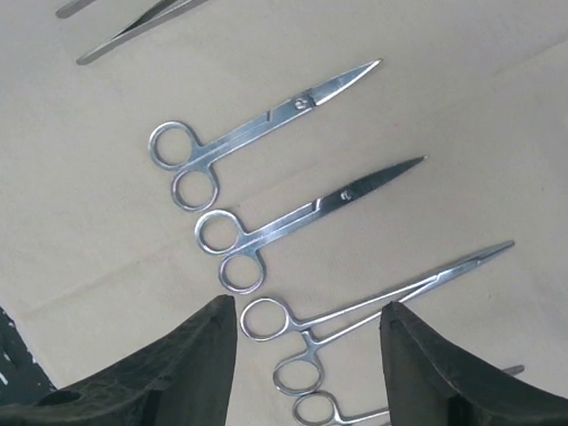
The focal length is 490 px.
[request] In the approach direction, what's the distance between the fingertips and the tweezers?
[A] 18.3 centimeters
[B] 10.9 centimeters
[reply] [A] 18.3 centimeters
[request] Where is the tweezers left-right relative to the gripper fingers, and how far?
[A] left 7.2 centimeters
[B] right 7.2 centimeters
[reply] [A] left 7.2 centimeters
